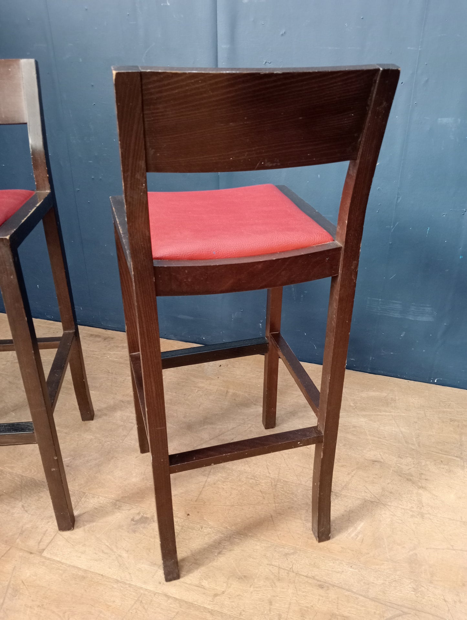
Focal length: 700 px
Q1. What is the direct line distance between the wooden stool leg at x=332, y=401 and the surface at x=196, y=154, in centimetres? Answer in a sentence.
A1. The wooden stool leg at x=332, y=401 and the surface at x=196, y=154 are 62.8 centimetres apart.

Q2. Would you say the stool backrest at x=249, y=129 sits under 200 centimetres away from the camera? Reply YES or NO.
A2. YES

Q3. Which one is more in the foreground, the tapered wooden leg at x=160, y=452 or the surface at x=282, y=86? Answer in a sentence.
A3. Of the tapered wooden leg at x=160, y=452 and the surface at x=282, y=86, nearest the camera position is the surface at x=282, y=86.

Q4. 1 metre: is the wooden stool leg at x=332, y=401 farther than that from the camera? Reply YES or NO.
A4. YES

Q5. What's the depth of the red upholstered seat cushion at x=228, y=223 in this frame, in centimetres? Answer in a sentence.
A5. In this image, the depth of the red upholstered seat cushion at x=228, y=223 is roughly 142.0 centimetres.

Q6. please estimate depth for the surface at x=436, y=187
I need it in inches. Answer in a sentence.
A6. The surface at x=436, y=187 appears at a camera distance of 77.0 inches.

